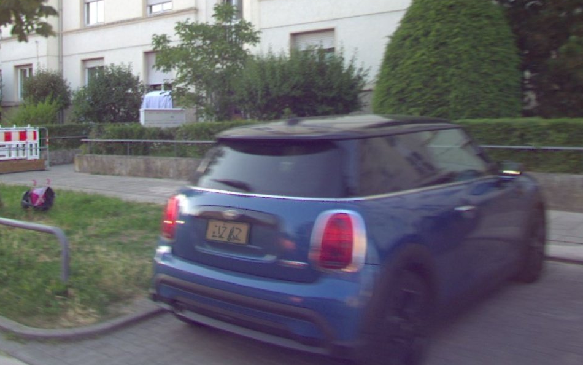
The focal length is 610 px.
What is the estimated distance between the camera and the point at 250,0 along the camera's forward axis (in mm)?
20005

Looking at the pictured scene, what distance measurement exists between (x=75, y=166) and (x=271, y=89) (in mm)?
6369

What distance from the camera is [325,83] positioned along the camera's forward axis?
45.5 ft

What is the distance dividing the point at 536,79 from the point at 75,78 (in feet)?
65.8

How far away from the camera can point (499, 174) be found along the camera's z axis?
4722 millimetres

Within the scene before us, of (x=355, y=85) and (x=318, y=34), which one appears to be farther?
(x=318, y=34)

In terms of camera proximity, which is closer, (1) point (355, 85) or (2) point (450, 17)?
(2) point (450, 17)

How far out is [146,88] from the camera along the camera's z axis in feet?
66.8

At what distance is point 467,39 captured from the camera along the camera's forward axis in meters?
10.7

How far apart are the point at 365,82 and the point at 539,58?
4.23 metres

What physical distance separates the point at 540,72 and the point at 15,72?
2391 cm

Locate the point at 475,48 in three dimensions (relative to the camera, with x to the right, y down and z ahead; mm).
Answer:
(3086, -2219, 10669)

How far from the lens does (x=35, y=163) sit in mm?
14822

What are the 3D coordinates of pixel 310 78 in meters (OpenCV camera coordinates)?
(0.42, -2.31, 13.94)

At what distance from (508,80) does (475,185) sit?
7015 millimetres

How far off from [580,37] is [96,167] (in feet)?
33.8

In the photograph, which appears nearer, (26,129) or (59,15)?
(59,15)

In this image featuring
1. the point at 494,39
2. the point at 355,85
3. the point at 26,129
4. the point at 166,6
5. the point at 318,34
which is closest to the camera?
the point at 494,39

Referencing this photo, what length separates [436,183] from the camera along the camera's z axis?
390 centimetres

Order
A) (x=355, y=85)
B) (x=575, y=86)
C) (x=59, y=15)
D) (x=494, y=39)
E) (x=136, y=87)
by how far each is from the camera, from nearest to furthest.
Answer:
(x=59, y=15) → (x=494, y=39) → (x=575, y=86) → (x=355, y=85) → (x=136, y=87)

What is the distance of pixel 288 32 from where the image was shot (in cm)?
1915

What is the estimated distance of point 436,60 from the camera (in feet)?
35.3

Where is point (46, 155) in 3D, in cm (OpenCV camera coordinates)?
(-677, -68, 1631)
